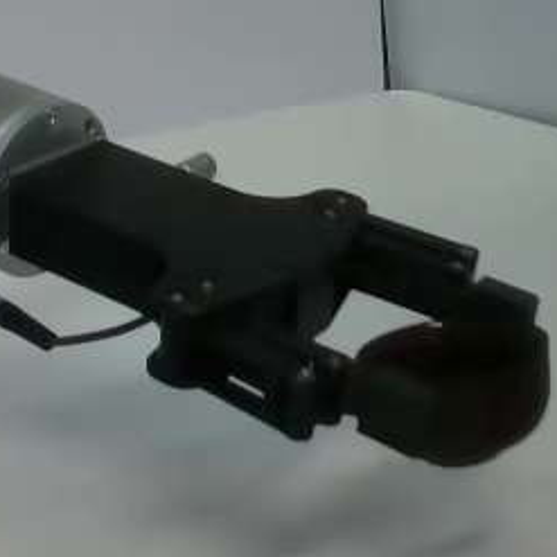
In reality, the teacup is 5.4 cm wide.
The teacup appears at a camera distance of 32.9 cm.
